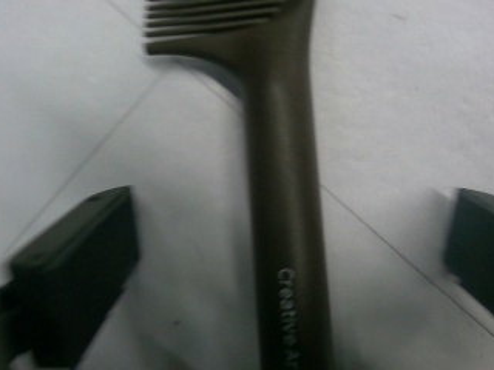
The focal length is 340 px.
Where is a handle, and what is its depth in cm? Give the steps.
Pixel: (287, 224)
Opposite edges: (252, 220), (320, 215)
Span in pixels = sqrt((320 - 252)^2 + (220 - 215)^2) = 68 px
Real span: about 1.7 cm
Distance from the camera = focal length * real span / span in pixels = 340 * 1.7 / 68 = 8.5 cm
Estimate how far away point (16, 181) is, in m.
0.099
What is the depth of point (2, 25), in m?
0.101
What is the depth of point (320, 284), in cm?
7.6
